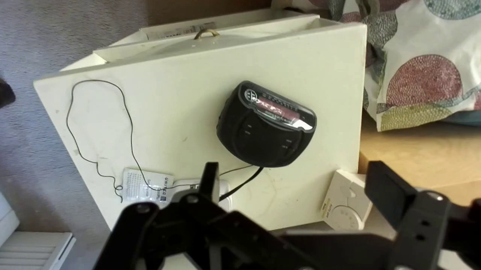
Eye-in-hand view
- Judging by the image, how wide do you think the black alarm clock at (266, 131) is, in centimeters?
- about 13.5 centimeters
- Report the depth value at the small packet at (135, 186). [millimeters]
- about 454 millimeters
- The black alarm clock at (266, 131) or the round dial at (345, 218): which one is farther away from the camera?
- the round dial
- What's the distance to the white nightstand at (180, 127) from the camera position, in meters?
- about 0.418 meters
